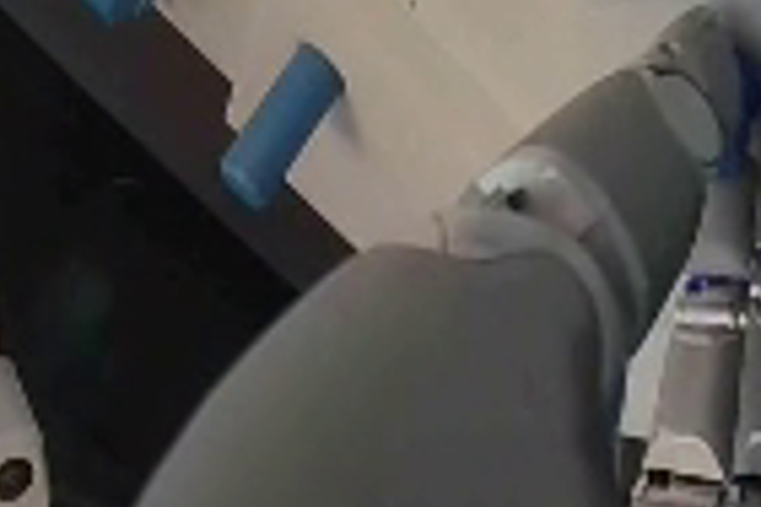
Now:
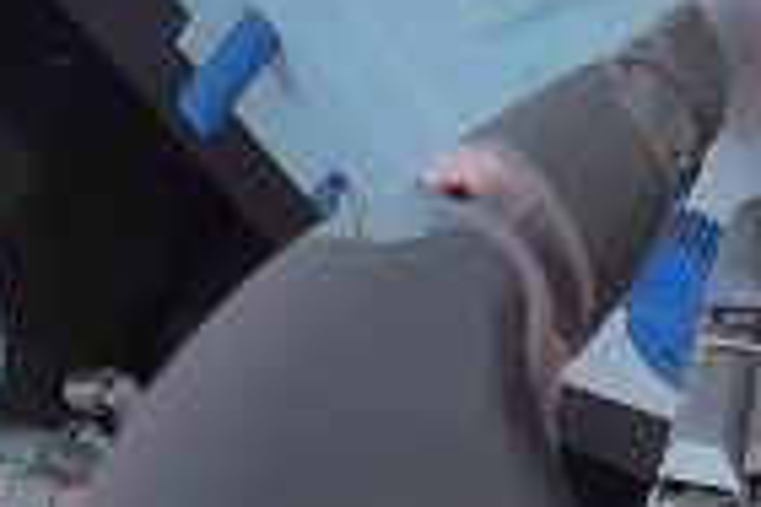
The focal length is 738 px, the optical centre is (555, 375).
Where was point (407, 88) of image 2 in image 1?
[510, 110]
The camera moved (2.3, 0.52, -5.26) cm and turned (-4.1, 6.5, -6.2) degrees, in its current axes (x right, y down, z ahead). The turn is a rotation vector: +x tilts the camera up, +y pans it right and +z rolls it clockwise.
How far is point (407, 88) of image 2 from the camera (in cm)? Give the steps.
In image 1: (510, 110)
Lens distortion: too large to triangulate
Depth by eye ≈ 23.3 cm
